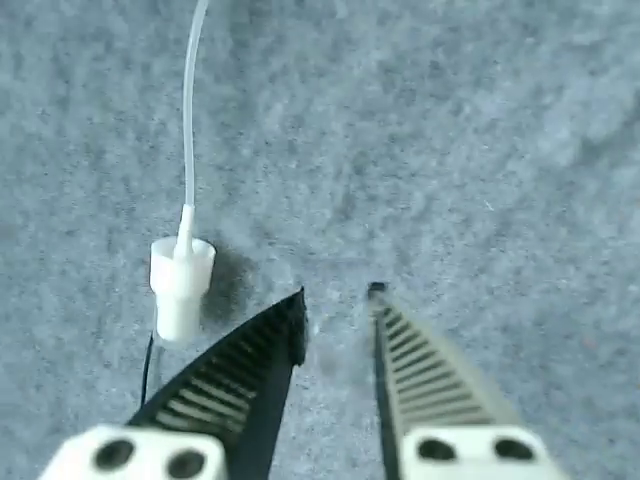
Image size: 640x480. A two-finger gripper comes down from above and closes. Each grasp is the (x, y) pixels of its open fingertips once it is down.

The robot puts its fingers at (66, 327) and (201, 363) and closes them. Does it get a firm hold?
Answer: No

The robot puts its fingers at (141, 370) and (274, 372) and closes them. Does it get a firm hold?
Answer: No

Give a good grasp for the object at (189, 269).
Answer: [[141, 275], [237, 279]]

